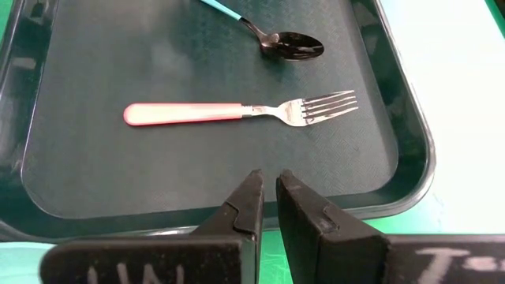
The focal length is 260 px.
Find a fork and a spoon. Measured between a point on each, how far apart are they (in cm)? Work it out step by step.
Fork: pixel (302, 111), depth ≈ 24.1 cm
Spoon: pixel (289, 46), depth ≈ 25.2 cm
Gap in the image plane ≈ 6.7 cm
Depth gap = 25.2 - 24.1 = 1.1 cm
Distance = sqrt(gap in the image plane^2 + depth gap^2) = sqrt(6.7^2 + 1.1^2) = 6.8 cm
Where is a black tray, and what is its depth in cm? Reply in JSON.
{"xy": [100, 177], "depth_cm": 19.8}
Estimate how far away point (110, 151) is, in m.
0.21
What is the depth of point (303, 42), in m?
0.25
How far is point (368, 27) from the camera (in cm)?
28.5
